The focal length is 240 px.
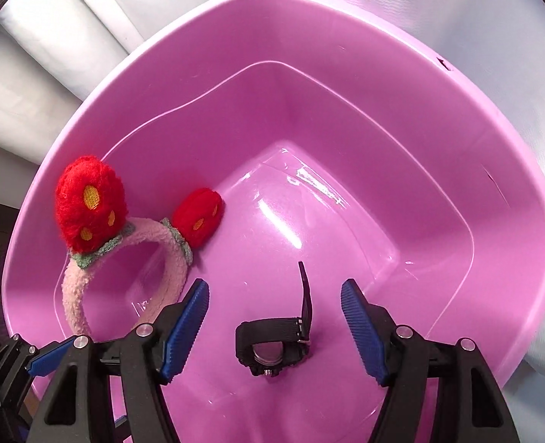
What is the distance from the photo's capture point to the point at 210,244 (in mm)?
246

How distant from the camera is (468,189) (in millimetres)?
106

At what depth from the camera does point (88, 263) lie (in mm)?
120

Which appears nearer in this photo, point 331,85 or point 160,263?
point 331,85

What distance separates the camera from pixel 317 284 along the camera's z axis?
0.23 m

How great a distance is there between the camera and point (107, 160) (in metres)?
0.12

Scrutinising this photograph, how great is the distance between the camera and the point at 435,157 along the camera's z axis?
117 mm

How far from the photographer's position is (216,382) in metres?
0.22

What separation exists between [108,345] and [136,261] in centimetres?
17.0

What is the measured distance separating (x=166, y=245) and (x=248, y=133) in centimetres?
12.2

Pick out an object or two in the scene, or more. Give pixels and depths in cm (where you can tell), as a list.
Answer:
- fuzzy pink headband (79, 293): 11.7 cm
- black watch (269, 341)

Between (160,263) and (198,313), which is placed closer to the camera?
(198,313)

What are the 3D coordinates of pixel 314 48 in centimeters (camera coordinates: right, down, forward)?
(2.8, -11.7, 12.5)

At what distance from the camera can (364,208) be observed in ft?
0.75

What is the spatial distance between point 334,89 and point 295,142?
99mm

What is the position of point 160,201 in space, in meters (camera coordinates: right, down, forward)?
(-0.096, -0.018, 0.186)

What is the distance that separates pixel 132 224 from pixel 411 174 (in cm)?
20.3
